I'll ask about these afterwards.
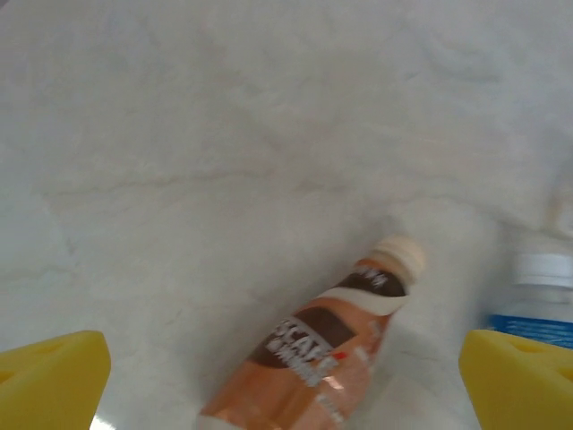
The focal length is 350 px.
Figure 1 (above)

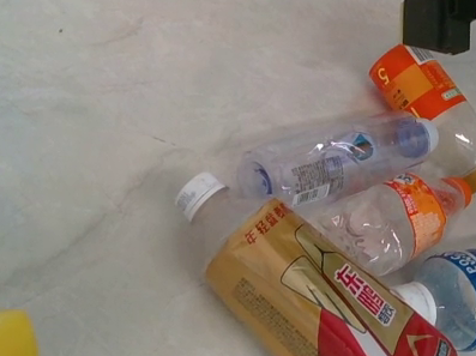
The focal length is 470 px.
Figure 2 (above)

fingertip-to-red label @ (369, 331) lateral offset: right by 0.05 m
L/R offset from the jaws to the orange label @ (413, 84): right by 0.14 m
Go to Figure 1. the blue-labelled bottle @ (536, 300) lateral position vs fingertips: right by 0.16 m
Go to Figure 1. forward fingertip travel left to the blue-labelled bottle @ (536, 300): 0.11 m
